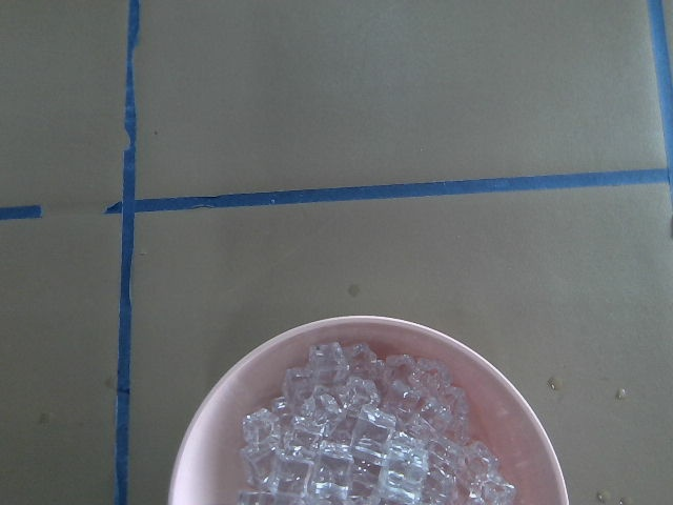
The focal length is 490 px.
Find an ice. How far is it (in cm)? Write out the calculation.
Position in the image: (332, 470)
Edges: (314, 468), (351, 474)
Span in pixels = sqrt((351 - 314)^2 + (474 - 468)^2) = 37 px
Physical span ≈ 2.3 cm
Distance = focal length * physical span / span in pixels = 490 * 2.3 / 37 = 30.5 cm
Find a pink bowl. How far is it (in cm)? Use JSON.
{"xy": [208, 478], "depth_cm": 28.5}
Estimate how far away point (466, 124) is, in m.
0.36
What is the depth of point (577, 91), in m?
0.36
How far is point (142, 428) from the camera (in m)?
0.36
